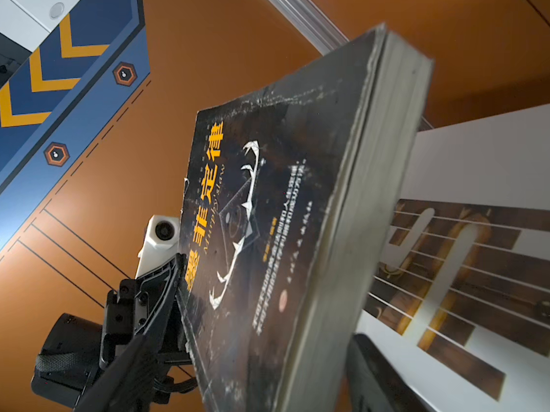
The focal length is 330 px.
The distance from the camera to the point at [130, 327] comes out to 11.8 inches.
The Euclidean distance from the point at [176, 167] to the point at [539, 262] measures 23.7 inches.
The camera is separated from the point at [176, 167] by 26.0 inches.
